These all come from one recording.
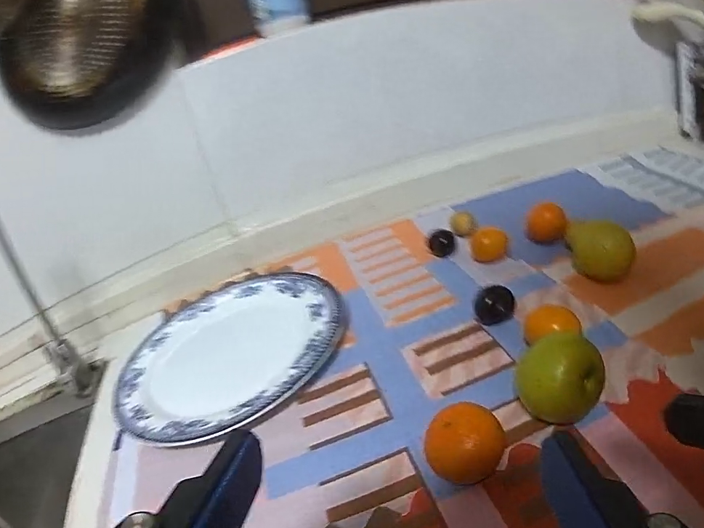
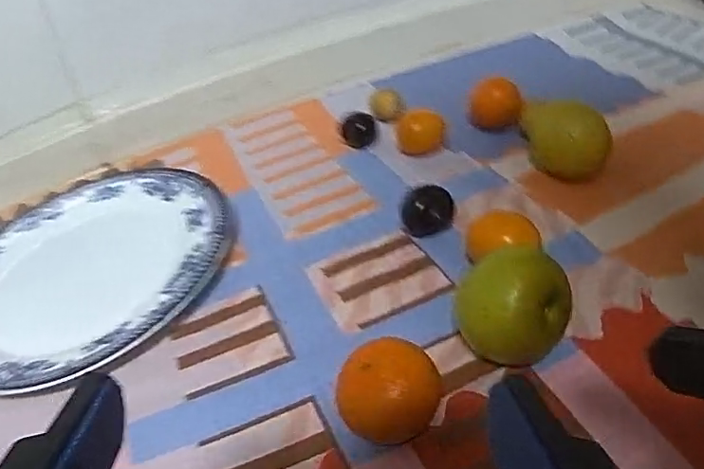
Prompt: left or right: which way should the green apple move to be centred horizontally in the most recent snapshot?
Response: left

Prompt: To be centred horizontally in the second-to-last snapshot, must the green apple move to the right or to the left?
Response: left

